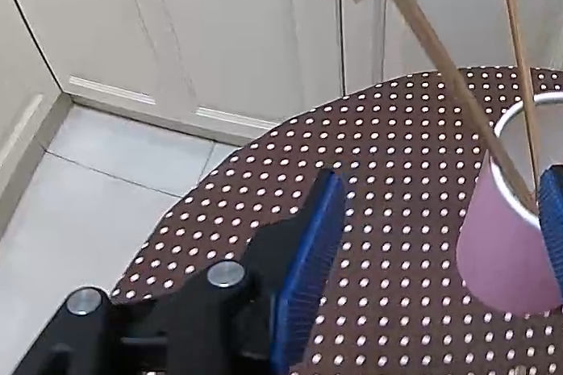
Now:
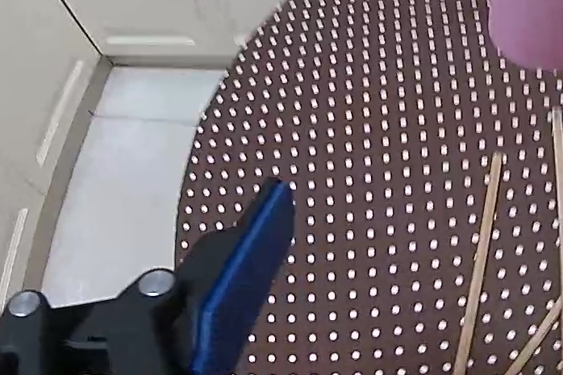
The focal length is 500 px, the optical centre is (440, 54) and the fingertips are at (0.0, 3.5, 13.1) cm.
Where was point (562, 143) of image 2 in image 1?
out of view
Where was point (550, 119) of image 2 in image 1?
out of view
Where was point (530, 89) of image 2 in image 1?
[495, 339]
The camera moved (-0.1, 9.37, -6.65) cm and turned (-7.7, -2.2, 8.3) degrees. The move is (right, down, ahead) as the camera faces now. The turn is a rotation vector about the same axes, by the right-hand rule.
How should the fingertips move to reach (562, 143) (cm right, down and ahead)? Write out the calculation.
Same point in image 1: out of view, so can't triangulate
Depth by eye ≈ 29.8 cm
Right of the camera ≈ 7.5 cm
Down from the camera ≈ 5.5 cm
Offset = (right, down, depth) − fingertips = (7.5, 5.5, 29.8) − (0.0, 3.5, 13.1) = (7.5, 2.0, 16.7) cm
Between the fingers? no
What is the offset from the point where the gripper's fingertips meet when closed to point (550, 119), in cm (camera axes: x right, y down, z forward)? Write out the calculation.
Same point in image 1: out of view, so can't triangulate
Depth by eye ≈ 31.9 cm
Right of the camera ≈ 7.2 cm
Down from the camera ≈ 4.3 cm
Offset = (right, down, depth) − fingertips = (7.2, 4.3, 31.9) − (0.0, 3.5, 13.1) = (7.2, 0.8, 18.8) cm
Between the fingers? no
